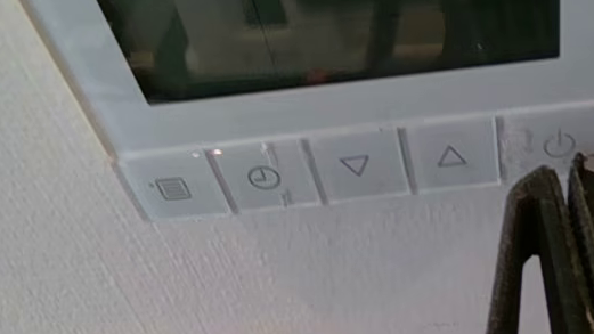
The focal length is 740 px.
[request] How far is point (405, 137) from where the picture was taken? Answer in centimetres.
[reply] I'd say 12.2 cm.
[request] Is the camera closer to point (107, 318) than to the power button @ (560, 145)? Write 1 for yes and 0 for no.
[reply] 0
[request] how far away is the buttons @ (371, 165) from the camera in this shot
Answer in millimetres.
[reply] Roughly 126 mm.
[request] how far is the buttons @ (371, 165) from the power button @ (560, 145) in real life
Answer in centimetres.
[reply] That's roughly 3.2 cm.
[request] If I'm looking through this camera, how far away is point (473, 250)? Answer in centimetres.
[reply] Its depth is about 16.1 cm.
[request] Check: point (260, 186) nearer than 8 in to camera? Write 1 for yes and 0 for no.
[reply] 1
